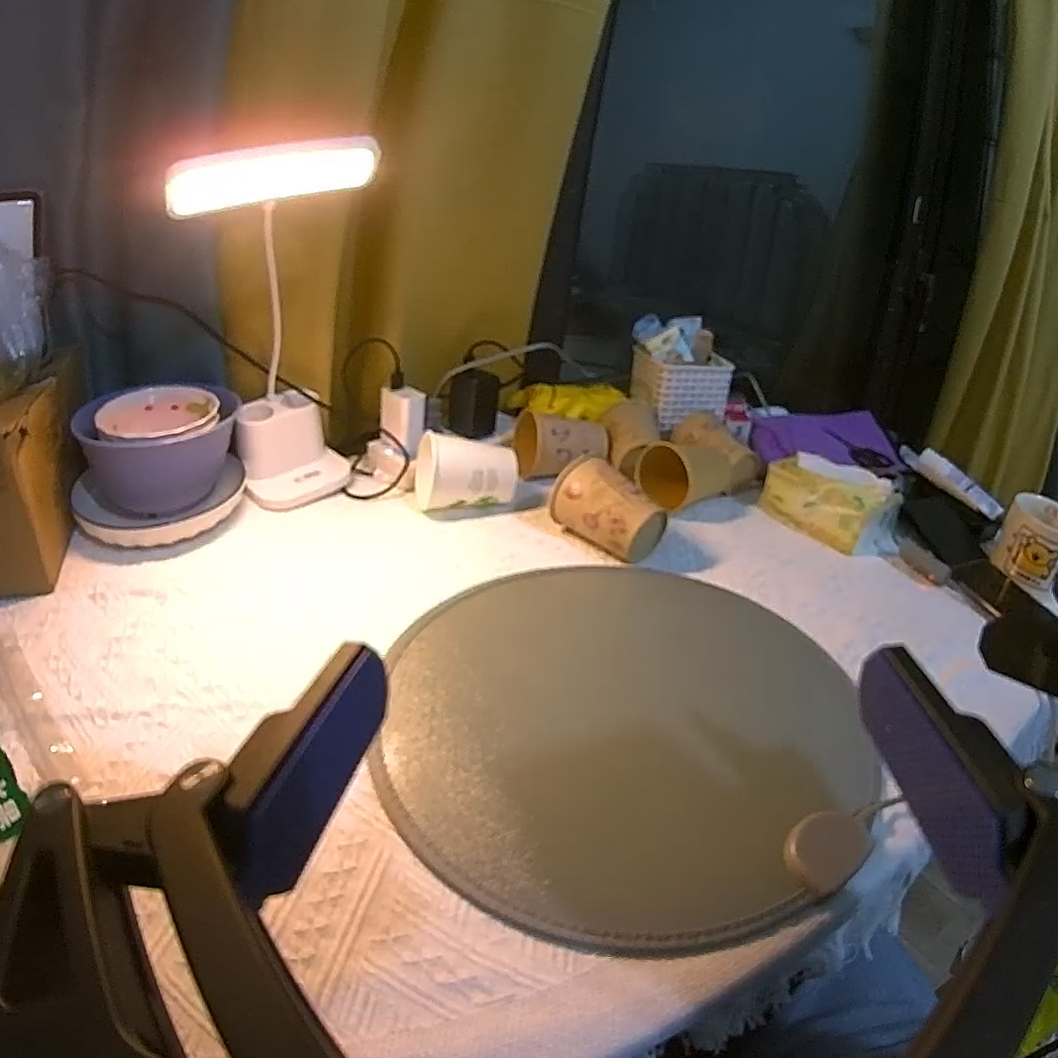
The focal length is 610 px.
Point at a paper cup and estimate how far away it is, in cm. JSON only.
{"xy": [597, 500], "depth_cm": 50.0}
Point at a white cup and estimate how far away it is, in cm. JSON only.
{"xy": [1043, 536], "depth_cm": 50.0}
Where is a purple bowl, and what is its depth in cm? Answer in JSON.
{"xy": [146, 477], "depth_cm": 37.3}
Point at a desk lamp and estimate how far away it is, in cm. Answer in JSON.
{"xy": [288, 465], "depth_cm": 51.8}
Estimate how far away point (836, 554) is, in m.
0.564
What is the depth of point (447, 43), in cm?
43.7
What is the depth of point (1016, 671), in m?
0.148
